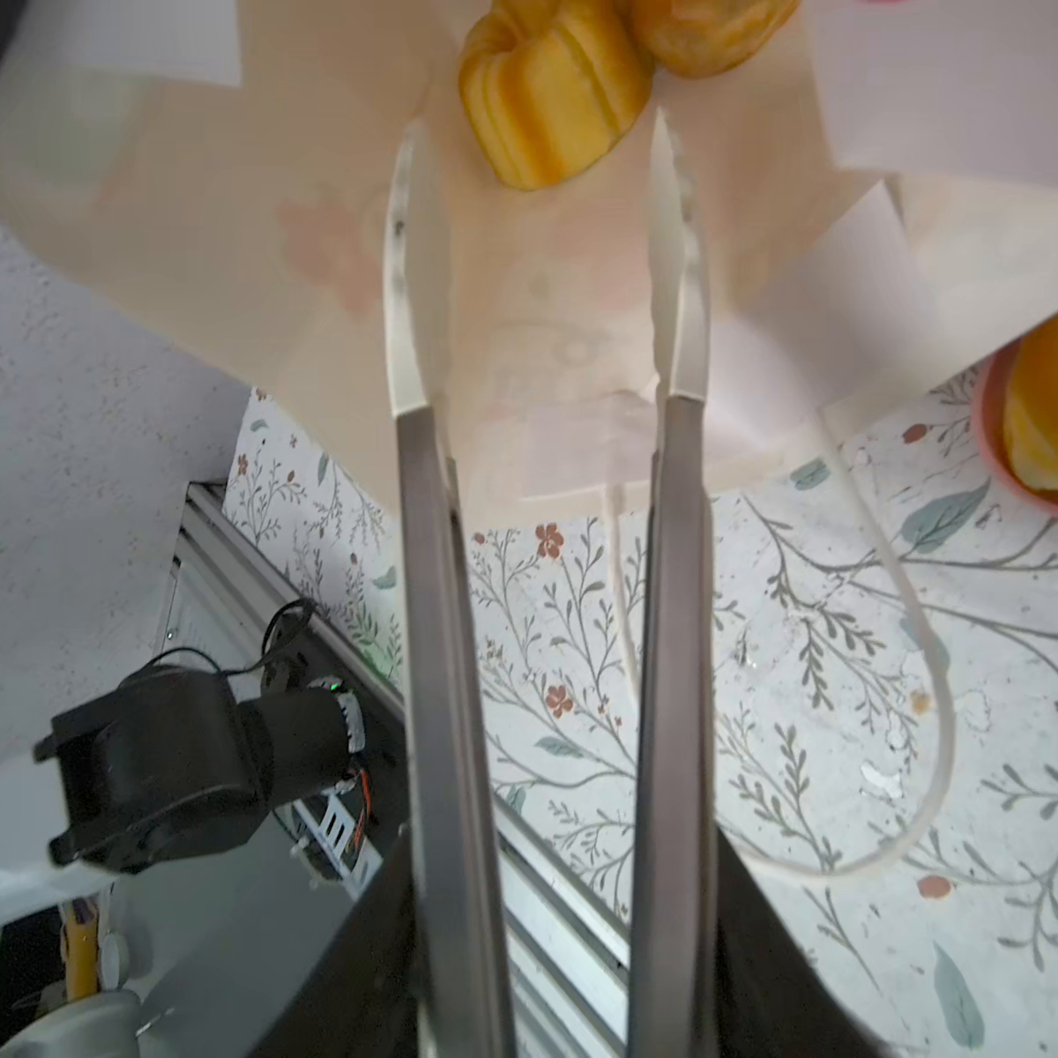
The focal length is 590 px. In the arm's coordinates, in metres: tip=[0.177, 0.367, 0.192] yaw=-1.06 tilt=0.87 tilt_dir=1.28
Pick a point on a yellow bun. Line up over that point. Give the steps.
Yellow bun: at (556, 78)
Where the gripper would land: (841, 695)
Error right in the picture ~ -0.055 m
Error up in the picture ~ 0.202 m
Picture right, in the arm's axes = (cos(yaw), sin(yaw)) = (cos(-1.06), sin(-1.06)) = (0.489, -0.872)
Picture up, in the arm's axes = (-sin(yaw), cos(yaw)) = (0.872, 0.489)
Move = error right * picture right + error up * picture up = -0.055 * (0.489, -0.872) + 0.202 * (0.872, 0.489) = (0.149, 0.147) m
Target = tip + move = (0.177, 0.367) + (0.149, 0.147) = (0.326, 0.514) m
Distance to move = sqrt(0.149**2 + 0.147**2) = 0.209 m
Lined up to begin with (within 0.02 m)? 0.209 >= 0.02, so no
